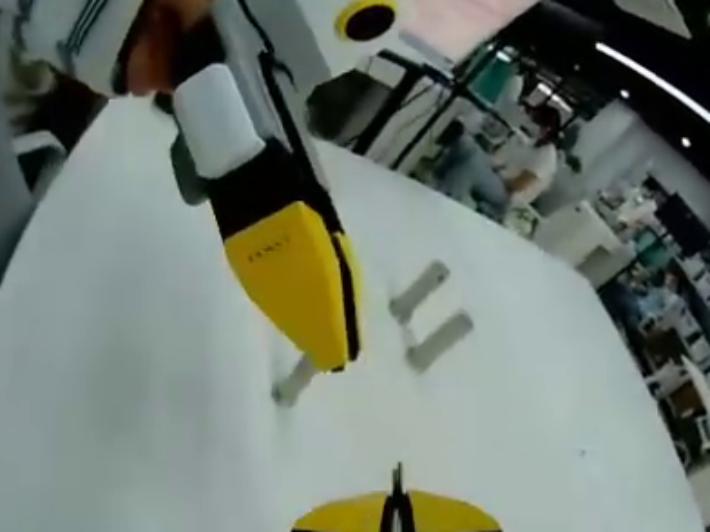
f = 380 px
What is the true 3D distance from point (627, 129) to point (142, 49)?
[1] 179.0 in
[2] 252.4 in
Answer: [2] 252.4 in
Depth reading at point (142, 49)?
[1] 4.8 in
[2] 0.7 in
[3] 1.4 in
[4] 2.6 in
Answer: [1] 4.8 in
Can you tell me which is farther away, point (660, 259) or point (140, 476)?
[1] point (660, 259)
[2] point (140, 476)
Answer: [1] point (660, 259)
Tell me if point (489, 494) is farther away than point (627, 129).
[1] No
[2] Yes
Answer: [1] No
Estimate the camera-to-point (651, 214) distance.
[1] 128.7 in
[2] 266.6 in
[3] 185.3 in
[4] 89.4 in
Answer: [1] 128.7 in
